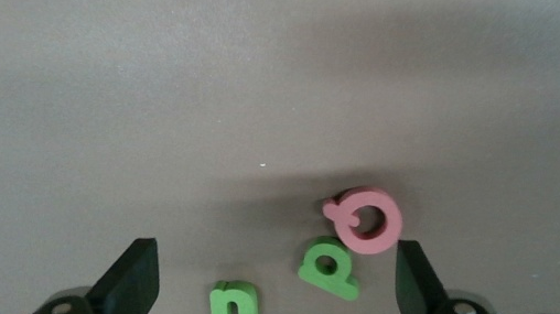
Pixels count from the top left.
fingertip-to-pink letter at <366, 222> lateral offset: 4.2cm to the right
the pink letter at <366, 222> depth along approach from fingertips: 5.2cm
